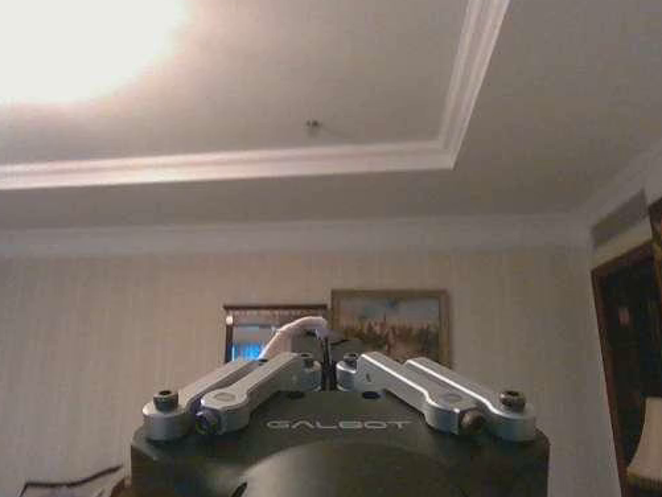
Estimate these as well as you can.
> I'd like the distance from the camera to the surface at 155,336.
3.82m.
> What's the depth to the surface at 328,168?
2.93m.
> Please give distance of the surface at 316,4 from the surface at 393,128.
1.03m.
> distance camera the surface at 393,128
2.70m.
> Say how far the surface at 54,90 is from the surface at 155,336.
2.09m.
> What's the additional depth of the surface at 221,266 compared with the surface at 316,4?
2.15m.
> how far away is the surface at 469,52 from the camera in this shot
2.00m.
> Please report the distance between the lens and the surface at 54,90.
2.26m.
